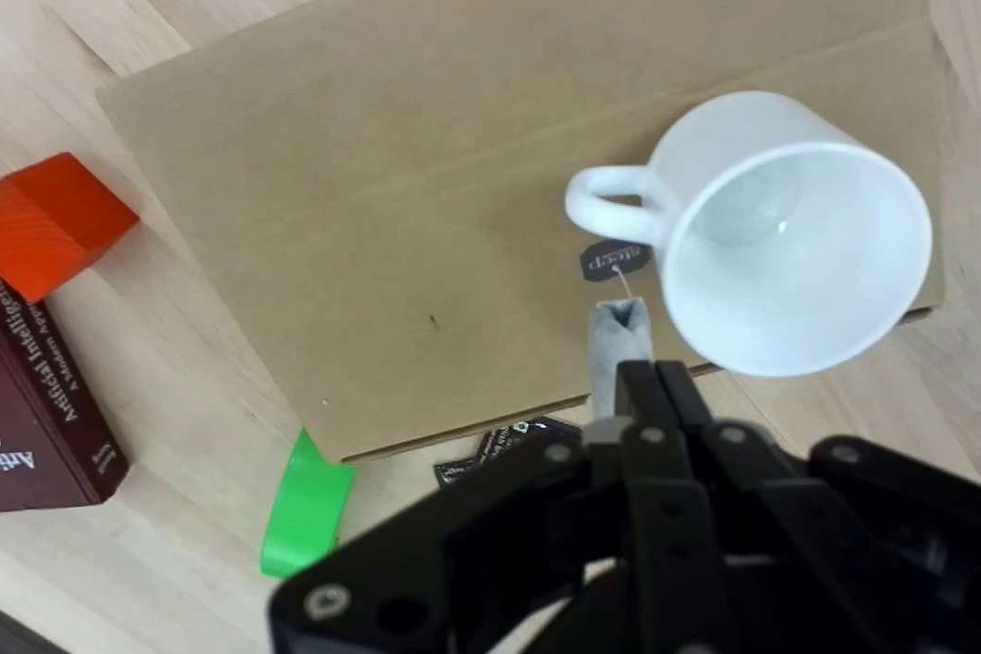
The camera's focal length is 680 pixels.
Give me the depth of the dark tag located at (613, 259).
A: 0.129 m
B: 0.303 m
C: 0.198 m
B
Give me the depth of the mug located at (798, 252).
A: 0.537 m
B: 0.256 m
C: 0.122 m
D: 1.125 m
B
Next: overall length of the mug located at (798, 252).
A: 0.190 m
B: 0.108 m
B
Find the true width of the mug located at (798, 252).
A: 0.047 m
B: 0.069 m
B
